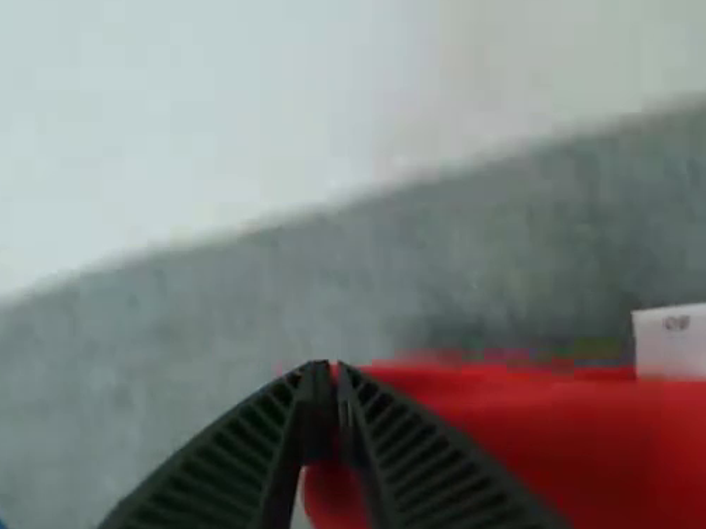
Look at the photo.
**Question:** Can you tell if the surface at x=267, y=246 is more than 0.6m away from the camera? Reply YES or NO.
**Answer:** NO

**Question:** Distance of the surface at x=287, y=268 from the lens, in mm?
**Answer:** 278mm

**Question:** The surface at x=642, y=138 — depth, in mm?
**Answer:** 271mm

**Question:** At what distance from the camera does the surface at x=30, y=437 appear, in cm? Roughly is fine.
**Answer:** 26cm

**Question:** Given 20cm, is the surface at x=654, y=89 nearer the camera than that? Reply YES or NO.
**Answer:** NO

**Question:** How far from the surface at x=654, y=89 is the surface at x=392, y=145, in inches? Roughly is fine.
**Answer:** 4in

